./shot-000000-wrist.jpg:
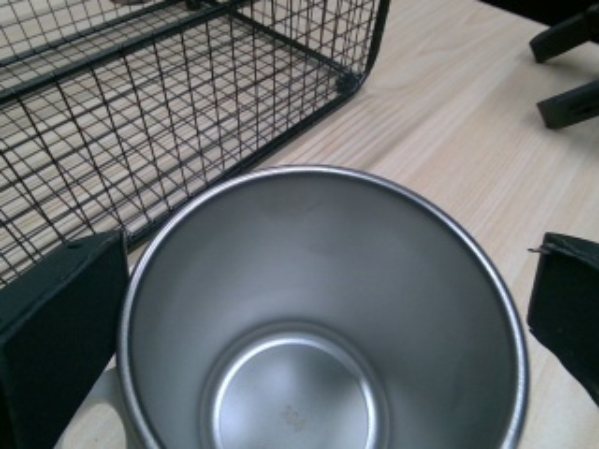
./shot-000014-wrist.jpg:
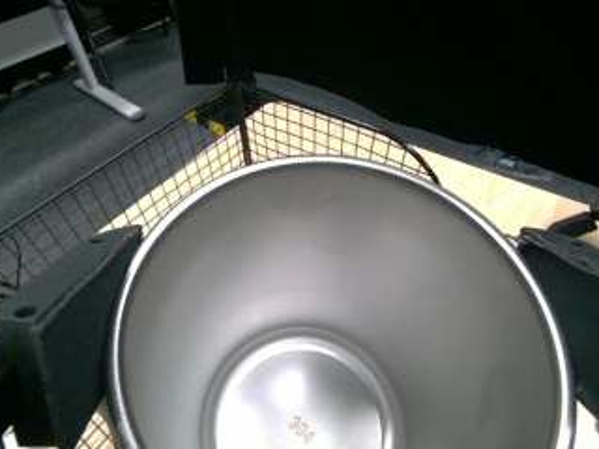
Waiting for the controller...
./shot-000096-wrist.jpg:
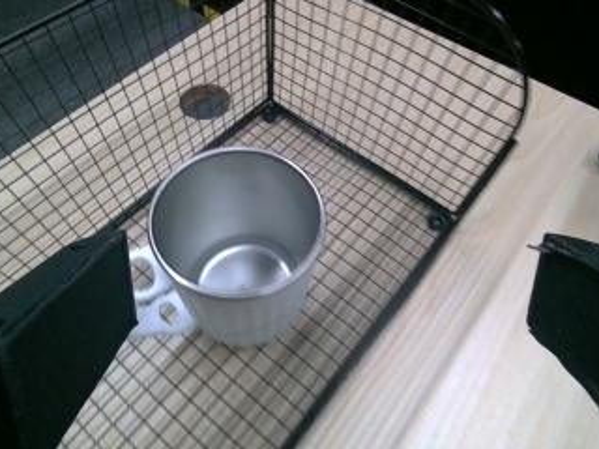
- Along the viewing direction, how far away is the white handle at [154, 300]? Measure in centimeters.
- 28.8cm
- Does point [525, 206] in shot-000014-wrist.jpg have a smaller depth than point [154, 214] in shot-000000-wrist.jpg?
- No
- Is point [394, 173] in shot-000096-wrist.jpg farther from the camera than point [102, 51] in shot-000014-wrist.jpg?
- No
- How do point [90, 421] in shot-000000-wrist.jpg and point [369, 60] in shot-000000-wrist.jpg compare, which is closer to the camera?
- Point [90, 421] in shot-000000-wrist.jpg
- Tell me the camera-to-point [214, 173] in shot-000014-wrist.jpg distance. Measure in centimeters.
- 52.6cm
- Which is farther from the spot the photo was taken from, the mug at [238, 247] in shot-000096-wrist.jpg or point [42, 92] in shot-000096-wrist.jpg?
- Point [42, 92] in shot-000096-wrist.jpg
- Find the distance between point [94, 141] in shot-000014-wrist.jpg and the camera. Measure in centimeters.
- 167.2cm
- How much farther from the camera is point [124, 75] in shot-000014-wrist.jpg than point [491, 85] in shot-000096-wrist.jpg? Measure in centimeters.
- 162.4cm
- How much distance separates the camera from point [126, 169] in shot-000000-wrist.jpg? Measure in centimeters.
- 24.8cm
